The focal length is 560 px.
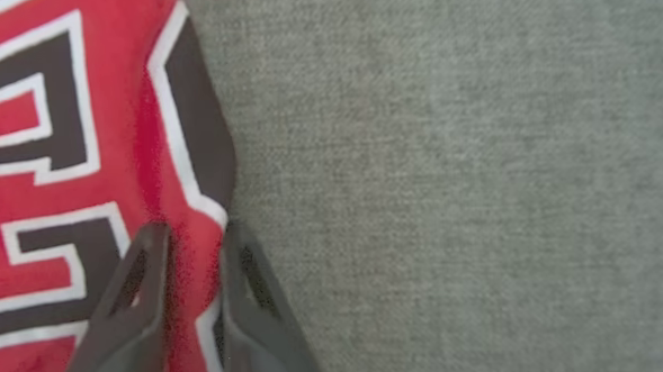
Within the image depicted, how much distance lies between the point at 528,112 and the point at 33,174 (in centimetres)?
8.4

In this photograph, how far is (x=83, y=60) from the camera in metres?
0.083

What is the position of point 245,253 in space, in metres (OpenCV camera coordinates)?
(-0.013, 0.010, 0.084)

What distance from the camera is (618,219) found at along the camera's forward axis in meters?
0.102

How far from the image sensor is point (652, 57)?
10.3 cm

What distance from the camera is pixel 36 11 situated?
0.265 feet

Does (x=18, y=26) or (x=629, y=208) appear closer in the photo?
(x=18, y=26)

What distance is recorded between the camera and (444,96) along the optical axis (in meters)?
0.100

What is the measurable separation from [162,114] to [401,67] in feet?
0.138

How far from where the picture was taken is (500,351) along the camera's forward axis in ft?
0.330

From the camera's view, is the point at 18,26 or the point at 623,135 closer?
the point at 18,26

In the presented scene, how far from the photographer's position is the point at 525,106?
10.1 cm

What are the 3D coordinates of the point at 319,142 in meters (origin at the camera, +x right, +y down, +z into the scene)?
(-0.002, -0.008, 0.099)

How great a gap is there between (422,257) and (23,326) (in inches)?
2.67

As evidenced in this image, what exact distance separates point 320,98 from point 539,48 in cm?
3.7

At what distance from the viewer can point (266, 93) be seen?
99mm

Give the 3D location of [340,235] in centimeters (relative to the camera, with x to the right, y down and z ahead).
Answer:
(0.1, 0.9, 9.9)

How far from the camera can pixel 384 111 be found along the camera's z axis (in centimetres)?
10.0

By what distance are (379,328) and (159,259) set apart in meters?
0.041

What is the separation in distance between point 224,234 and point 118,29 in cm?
3.7
